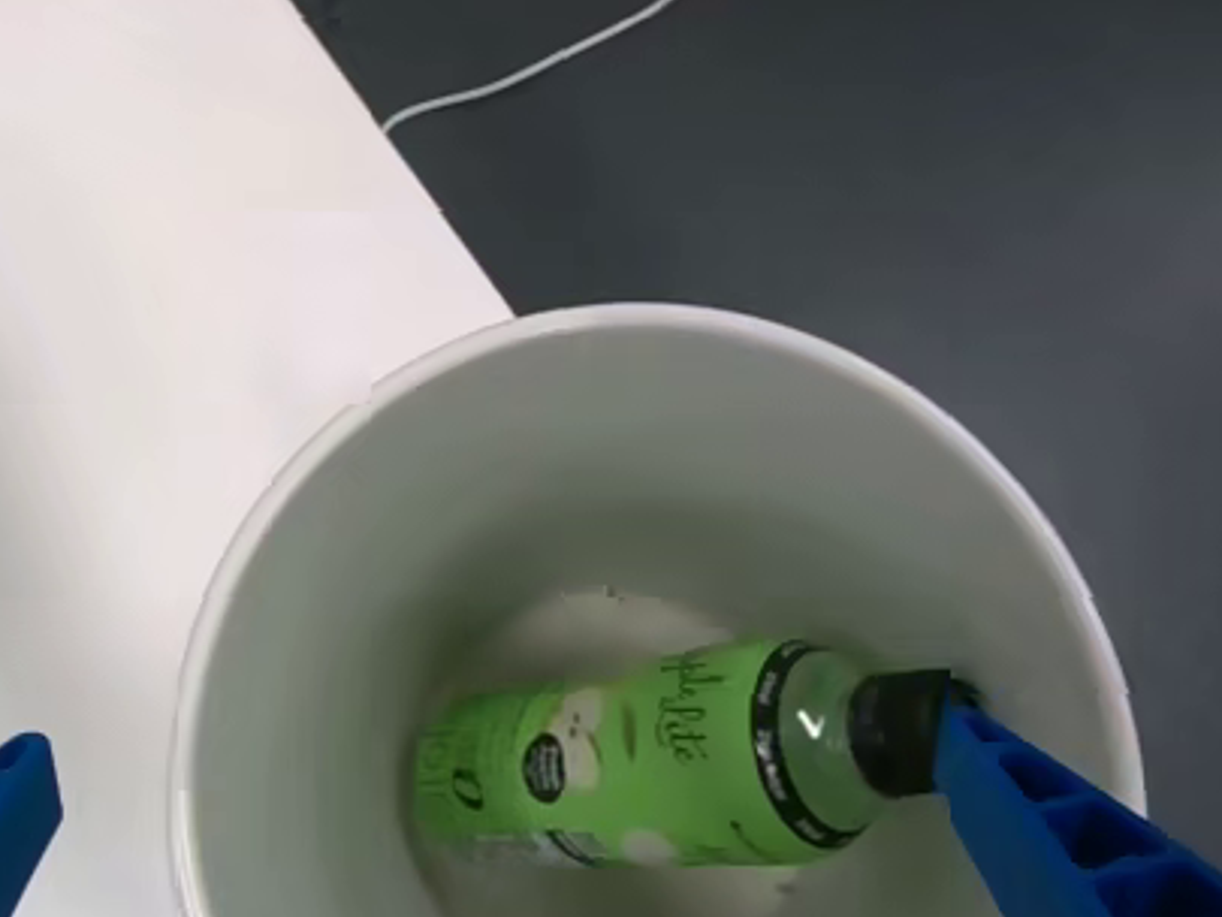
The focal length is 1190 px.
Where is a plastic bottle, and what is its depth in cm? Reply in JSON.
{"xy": [653, 752], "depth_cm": 32.6}
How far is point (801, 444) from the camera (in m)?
0.317
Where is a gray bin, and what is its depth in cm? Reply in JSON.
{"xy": [309, 647], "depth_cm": 32.7}
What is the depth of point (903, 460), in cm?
29.1
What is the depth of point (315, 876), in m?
0.328
